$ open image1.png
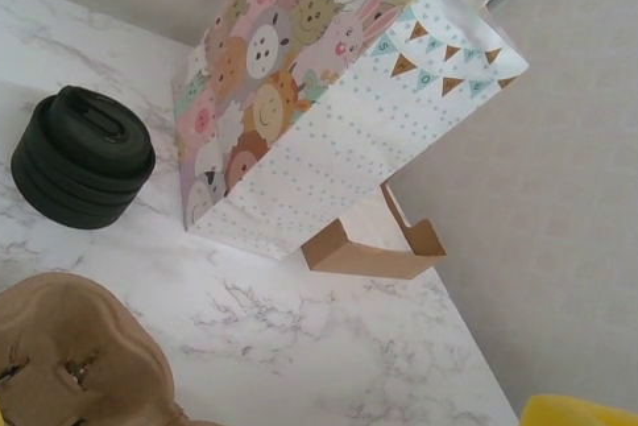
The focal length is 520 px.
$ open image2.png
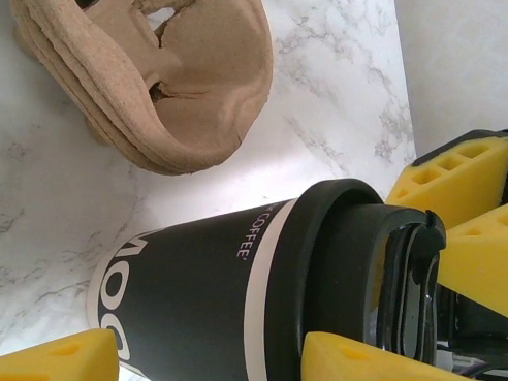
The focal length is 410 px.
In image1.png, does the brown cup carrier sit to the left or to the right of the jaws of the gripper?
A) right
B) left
B
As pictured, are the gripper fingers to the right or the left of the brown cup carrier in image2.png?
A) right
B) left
A
